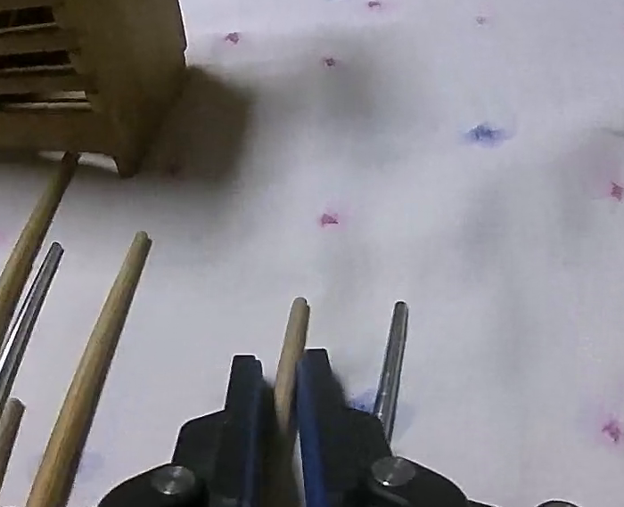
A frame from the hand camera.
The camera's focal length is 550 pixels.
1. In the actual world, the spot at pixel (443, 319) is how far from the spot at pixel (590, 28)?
About 165 mm.
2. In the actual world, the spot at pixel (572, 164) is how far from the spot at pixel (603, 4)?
About 125 mm.
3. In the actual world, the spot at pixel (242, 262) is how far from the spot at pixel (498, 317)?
About 70 mm.
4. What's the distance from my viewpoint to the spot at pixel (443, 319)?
About 134 mm.
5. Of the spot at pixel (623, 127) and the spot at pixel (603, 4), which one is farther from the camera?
The spot at pixel (603, 4).
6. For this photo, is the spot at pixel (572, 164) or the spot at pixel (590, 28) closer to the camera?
The spot at pixel (572, 164).
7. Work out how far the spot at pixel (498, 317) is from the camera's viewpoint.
About 133 mm.
